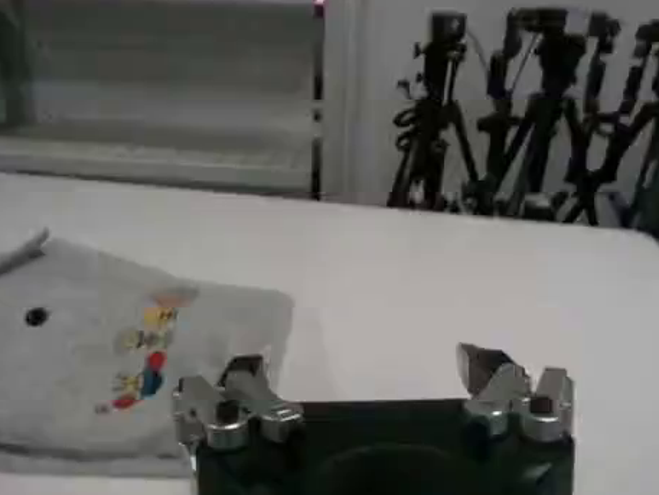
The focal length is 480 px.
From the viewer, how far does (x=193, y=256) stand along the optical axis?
19.99 inches

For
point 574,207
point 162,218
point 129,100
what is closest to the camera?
point 162,218

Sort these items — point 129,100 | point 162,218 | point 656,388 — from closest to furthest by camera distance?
point 656,388 → point 162,218 → point 129,100

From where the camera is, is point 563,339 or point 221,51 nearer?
point 563,339

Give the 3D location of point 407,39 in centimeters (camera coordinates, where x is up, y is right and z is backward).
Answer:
(61.4, 23.2, -141.3)

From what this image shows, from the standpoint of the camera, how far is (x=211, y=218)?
60.7 cm

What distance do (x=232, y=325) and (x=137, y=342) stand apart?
69 millimetres

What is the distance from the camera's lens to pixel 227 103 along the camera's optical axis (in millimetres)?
1398

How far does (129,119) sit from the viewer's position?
4.753 ft

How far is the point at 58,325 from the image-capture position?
0.374 m

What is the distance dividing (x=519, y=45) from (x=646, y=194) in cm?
44.0

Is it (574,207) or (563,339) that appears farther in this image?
(574,207)

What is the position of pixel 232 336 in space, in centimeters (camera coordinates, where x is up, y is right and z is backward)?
(-6.8, -7.3, -36.7)

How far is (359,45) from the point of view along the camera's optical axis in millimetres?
1425

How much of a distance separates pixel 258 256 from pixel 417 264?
16.8cm

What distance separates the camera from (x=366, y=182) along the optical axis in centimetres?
154.9

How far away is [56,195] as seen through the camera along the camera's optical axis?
675 mm

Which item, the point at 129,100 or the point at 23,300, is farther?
the point at 129,100

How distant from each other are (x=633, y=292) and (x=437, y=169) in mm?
607

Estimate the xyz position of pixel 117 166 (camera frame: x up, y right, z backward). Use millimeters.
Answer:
(180, -472, -1098)

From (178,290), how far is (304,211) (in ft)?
0.841

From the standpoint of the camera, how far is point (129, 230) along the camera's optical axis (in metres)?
0.571

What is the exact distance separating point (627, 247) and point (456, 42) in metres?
0.557
